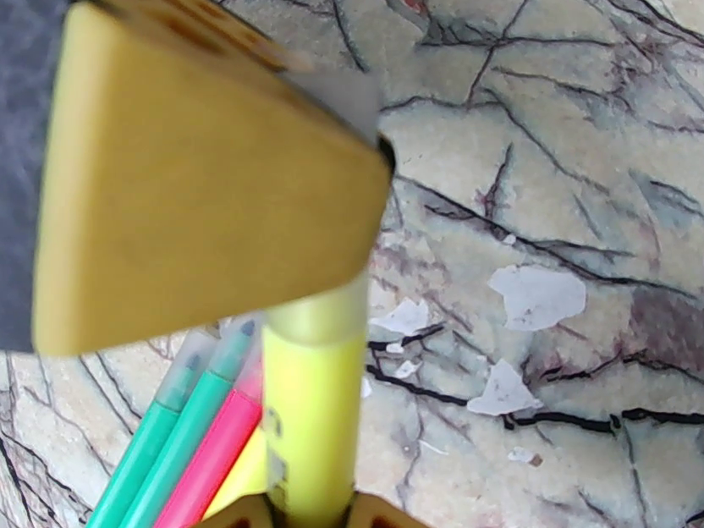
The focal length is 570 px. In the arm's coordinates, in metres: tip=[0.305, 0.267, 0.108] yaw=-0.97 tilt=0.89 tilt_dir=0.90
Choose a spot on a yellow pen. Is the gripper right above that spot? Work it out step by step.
Yellow pen: at (315, 420)
Where the gripper would land: (325, 480)
Offset right in the picture ≈ 0.005 m
Offset up in the picture ≈ 0.011 m
Picture right, in the arm's axes = (cos(yaw), sin(yaw)) = (cos(-0.97), sin(-0.97)) = (0.565, -0.825)
Picture up, in the arm's axes = (-sin(yaw), cos(yaw)) = (0.825, 0.565)
Move = offset right × picture right + offset up × picture up = 0.005 × (0.565, -0.825) + 0.011 × (0.825, 0.565) = (0.012, 0.002) m
New position = tip + move = (0.305, 0.267) + (0.012, 0.002) = (0.317, 0.269) m
Distance to move = √(0.012² + 0.002²) = 0.012 m
Lined up (within 0.02 m)? 0.012 < 0.02, so yes
